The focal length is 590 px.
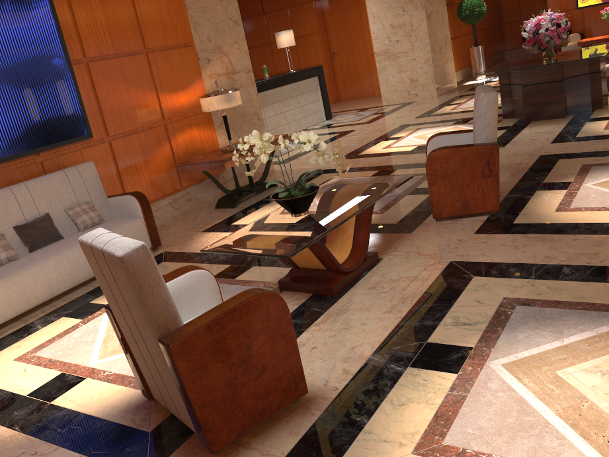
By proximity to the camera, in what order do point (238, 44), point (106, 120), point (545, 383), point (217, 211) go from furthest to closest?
point (238, 44), point (217, 211), point (106, 120), point (545, 383)

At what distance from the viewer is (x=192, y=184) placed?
6995 millimetres

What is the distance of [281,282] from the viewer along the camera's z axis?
403 cm

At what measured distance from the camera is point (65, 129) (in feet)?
18.1

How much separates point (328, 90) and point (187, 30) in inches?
347

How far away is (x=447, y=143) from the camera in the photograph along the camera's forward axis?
5.09 meters

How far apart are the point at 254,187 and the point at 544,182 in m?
3.22

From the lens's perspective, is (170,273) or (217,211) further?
(217,211)

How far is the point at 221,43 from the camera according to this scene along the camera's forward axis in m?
7.42

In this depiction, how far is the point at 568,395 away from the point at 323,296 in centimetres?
172

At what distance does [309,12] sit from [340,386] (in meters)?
13.6

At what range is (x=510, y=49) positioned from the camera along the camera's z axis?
58.5 feet

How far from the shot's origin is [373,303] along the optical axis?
3568mm

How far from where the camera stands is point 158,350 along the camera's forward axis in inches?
94.5

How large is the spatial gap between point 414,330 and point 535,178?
2854 millimetres

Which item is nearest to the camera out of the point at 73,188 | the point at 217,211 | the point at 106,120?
the point at 73,188

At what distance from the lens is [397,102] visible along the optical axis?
42.7ft

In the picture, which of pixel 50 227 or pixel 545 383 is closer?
pixel 545 383

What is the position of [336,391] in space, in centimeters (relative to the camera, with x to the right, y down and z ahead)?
(15, 76, 276)

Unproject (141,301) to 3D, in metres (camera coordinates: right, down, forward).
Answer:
(-0.63, 0.28, 2.28)

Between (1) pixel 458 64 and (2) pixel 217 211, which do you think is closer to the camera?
(2) pixel 217 211

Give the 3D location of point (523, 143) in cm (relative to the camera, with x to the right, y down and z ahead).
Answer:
(253, -98, 674)

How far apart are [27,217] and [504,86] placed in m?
6.48
